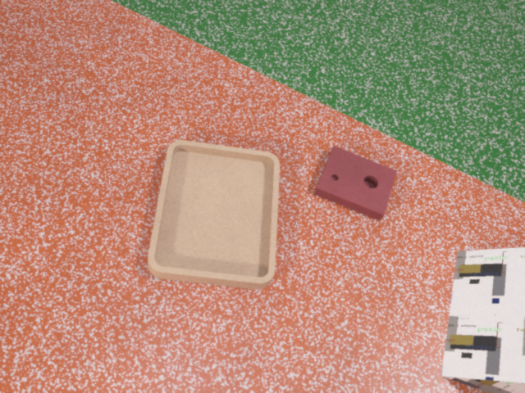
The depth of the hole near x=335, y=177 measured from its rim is 0.4 cm.
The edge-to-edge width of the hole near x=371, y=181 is 1.5 cm.
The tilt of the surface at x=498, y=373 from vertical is 46 deg.
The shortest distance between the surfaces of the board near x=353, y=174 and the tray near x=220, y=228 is 3.6 cm.
